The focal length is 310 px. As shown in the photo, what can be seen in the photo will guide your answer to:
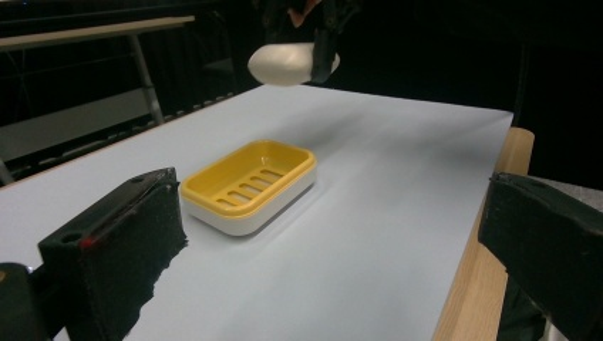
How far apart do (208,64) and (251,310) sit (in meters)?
2.246

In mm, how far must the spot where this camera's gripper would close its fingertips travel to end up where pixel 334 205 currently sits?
210

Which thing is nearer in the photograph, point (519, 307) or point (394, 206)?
point (519, 307)

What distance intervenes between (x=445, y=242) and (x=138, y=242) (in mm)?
257

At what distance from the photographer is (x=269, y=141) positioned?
378mm

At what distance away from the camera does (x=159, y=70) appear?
2.020 meters

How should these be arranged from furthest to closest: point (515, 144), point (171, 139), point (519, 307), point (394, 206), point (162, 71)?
point (162, 71)
point (171, 139)
point (515, 144)
point (394, 206)
point (519, 307)

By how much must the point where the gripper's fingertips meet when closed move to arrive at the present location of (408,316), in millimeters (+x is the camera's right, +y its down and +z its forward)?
(63, 91, 95)

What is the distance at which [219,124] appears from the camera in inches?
21.25

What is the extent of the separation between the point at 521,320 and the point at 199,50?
2.323m

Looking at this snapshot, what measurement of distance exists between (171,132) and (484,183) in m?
0.465

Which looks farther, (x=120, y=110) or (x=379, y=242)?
(x=120, y=110)

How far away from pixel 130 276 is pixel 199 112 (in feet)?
1.857

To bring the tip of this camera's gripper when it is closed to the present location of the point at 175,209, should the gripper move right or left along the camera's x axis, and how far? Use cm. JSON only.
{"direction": "left", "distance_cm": 4.6}

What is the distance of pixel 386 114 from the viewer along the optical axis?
0.528 metres

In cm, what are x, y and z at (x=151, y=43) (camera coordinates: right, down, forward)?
(-94.6, -80.3, 193.0)

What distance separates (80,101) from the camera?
1749mm

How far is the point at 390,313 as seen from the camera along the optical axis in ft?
0.694

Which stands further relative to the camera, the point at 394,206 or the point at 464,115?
the point at 464,115

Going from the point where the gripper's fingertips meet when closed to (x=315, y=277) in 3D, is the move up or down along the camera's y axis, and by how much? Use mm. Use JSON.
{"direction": "down", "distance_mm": 76}

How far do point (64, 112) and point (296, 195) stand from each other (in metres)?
1.890

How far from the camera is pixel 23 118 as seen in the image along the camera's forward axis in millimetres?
1612

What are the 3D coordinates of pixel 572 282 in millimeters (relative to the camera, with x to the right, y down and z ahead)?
(57, 23, 65)

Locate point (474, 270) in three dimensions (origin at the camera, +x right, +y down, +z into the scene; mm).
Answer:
(133, 77, 237)

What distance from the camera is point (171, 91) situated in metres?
2.118

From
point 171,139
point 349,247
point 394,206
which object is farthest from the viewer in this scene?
point 171,139

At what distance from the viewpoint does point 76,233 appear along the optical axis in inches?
2.30
